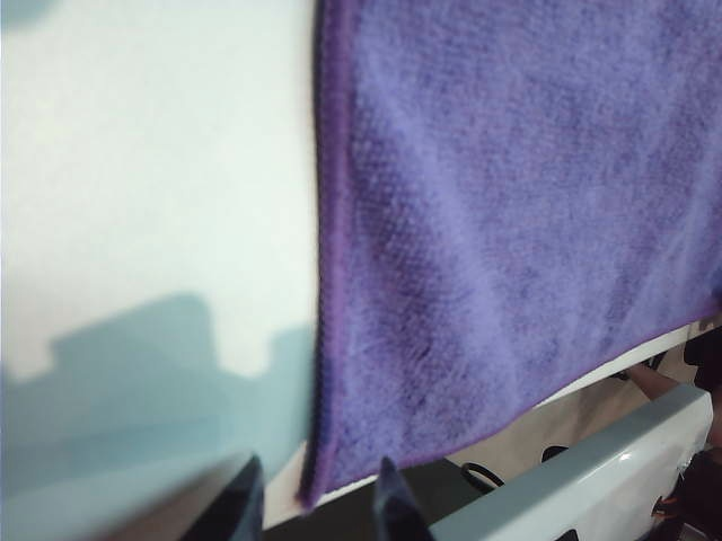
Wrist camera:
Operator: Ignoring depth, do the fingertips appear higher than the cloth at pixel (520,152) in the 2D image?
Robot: no
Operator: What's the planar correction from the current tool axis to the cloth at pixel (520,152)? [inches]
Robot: right 1.9, then up 1.6
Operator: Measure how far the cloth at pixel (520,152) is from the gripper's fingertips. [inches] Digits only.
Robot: 3.7
